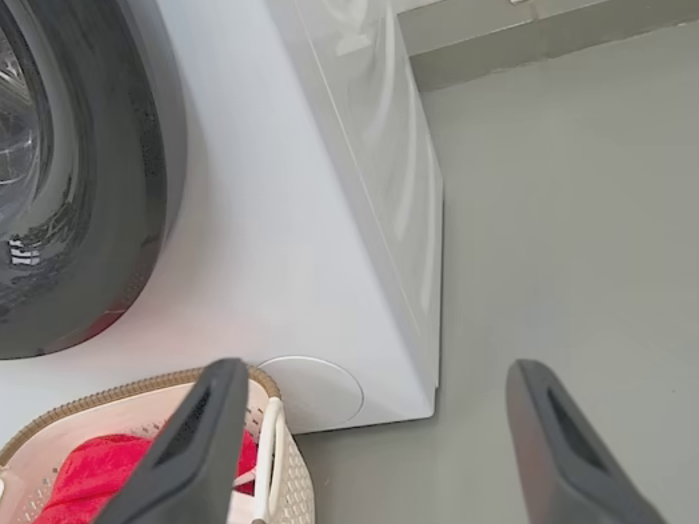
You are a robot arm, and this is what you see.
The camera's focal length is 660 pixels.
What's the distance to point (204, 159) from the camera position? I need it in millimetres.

Close to 457 millimetres.

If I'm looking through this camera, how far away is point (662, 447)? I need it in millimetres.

I'd estimate 527 millimetres.

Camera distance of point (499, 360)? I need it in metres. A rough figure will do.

About 0.66 metres.

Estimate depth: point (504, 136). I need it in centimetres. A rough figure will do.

99 centimetres from the camera.

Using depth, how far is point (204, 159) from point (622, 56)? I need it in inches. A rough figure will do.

Around 33 inches, point to point.

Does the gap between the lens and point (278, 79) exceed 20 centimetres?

Yes.

